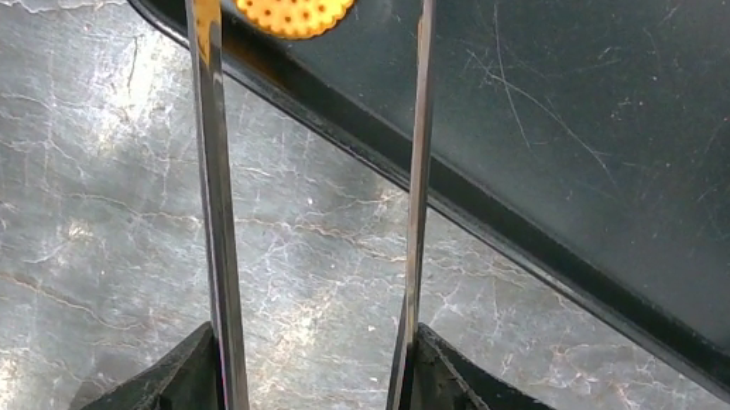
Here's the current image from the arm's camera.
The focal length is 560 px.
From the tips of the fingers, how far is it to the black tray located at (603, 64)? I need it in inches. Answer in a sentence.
That's about 6.1 in.

